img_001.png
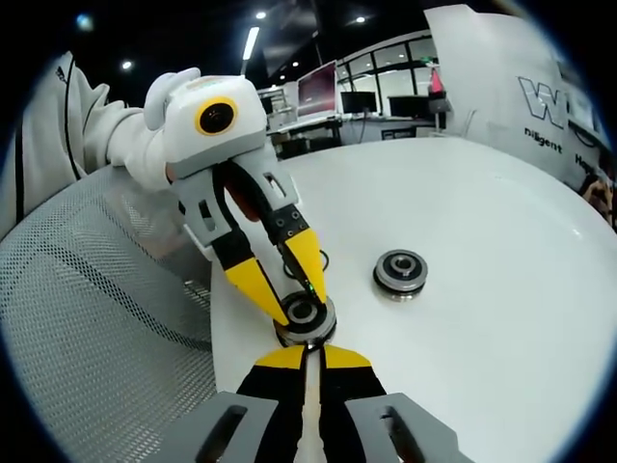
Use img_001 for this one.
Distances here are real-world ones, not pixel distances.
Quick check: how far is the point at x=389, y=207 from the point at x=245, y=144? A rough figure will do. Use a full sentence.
The segment joining the point at x=389, y=207 and the point at x=245, y=144 has a length of 197 mm.
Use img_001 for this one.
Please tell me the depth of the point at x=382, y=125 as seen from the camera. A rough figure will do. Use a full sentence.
By my estimate, the point at x=382, y=125 is 1715 mm from the camera.
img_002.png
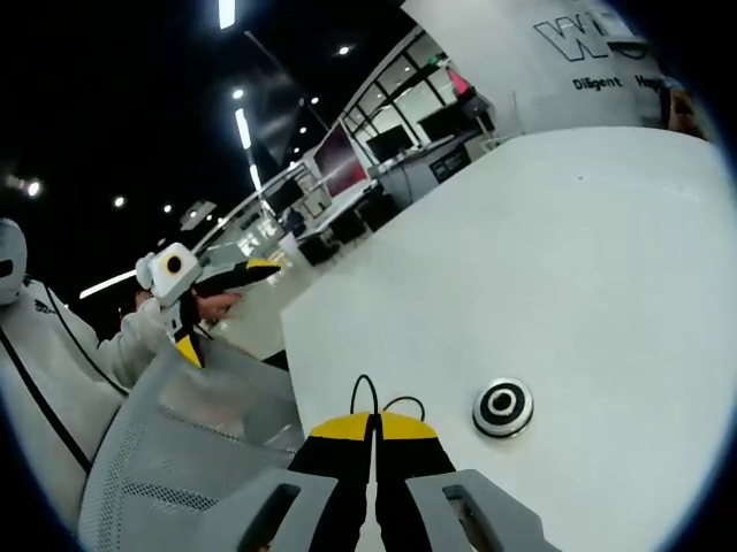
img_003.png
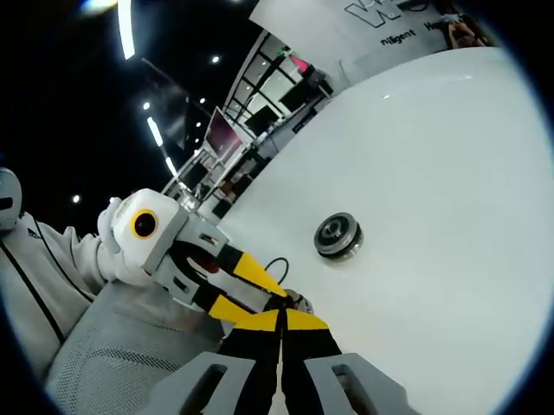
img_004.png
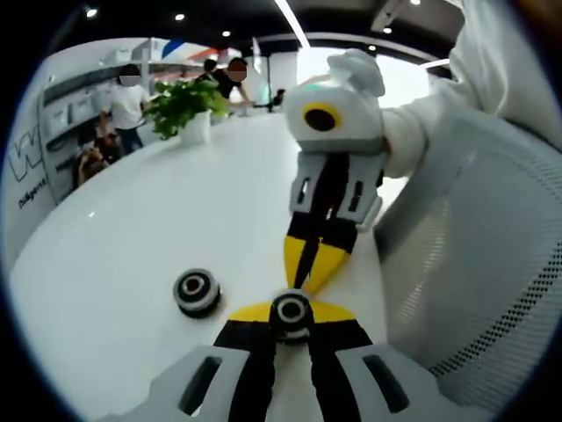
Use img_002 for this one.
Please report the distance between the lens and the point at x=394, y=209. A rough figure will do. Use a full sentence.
The z-distance from the camera to the point at x=394, y=209 is 2552 mm.
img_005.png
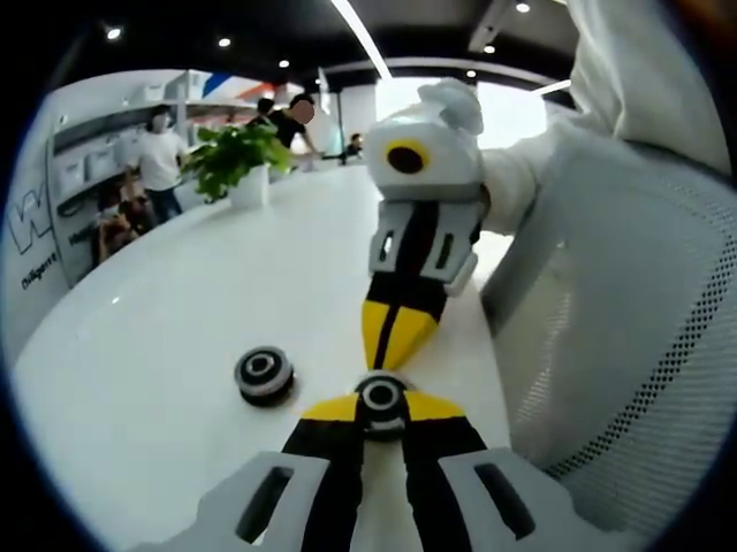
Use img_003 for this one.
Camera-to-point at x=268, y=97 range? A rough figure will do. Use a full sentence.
The point at x=268, y=97 lies at roughly 3409 mm from the camera.
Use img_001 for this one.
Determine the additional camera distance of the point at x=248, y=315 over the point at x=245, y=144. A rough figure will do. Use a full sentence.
The point at x=248, y=315 sits deeper in the scene than the point at x=245, y=144, by 23 mm.
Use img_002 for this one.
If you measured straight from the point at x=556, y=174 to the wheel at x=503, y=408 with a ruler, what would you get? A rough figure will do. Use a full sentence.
A straight line from the point at x=556, y=174 to the wheel at x=503, y=408 would be 484 mm long.
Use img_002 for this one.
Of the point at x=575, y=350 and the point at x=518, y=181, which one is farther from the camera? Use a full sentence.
Of the point at x=518, y=181 and the point at x=575, y=350, the one with the larger depth is the point at x=518, y=181.
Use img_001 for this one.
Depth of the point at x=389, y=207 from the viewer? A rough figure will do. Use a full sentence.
Seen from the camera, the point at x=389, y=207 lies at a depth of 253 mm.
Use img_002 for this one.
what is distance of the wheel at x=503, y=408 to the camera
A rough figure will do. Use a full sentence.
The wheel at x=503, y=408 sits 126 mm from the camera.
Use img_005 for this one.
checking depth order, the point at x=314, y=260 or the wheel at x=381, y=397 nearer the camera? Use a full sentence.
Comparing the point at x=314, y=260 and the wheel at x=381, y=397, the smaller distance from the camera belongs to the wheel at x=381, y=397.
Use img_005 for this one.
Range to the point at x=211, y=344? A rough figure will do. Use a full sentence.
The camera depth at the point at x=211, y=344 is 183 mm.
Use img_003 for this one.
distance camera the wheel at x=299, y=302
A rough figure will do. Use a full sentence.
The camera is separated from the wheel at x=299, y=302 by 128 mm.
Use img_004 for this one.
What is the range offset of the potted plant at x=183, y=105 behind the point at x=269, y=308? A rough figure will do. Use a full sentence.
The range offset of the potted plant at x=183, y=105 beyond the point at x=269, y=308 is 411 mm.
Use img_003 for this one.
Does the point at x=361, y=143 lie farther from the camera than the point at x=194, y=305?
yes
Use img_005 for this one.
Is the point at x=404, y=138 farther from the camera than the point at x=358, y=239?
no
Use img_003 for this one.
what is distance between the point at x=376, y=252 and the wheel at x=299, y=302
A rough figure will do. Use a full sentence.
The wheel at x=299, y=302 lies at a distance from the point at x=376, y=252 of about 71 mm.
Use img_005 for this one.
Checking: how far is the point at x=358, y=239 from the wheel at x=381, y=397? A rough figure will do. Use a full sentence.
The Euclidean distance from the point at x=358, y=239 to the wheel at x=381, y=397 measures 282 mm.
